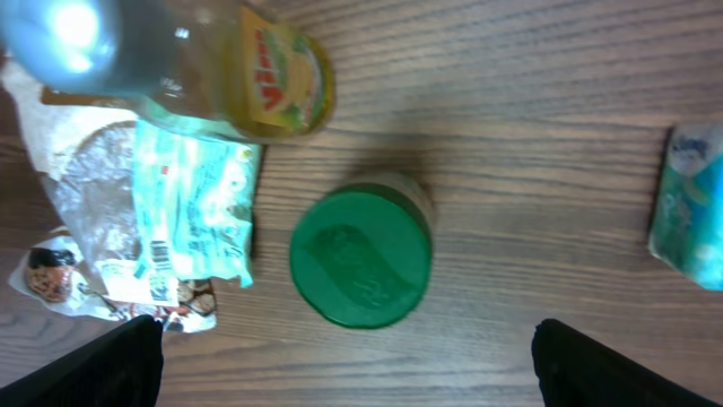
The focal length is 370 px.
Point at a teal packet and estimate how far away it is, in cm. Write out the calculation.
Position in the image: (686, 232)
Opposite edges: (686, 126), (686, 275)
Span in the image = 275 − 126 = 149 px
Actual span ≈ 7.6 cm
Depth = focal length × actual span / span in the image = 370 × 7.6 / 149 = 18.9 cm
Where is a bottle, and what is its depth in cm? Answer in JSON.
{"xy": [219, 74], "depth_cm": 11.9}
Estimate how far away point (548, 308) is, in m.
0.232
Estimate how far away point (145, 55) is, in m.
0.092
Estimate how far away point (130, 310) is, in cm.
27.2
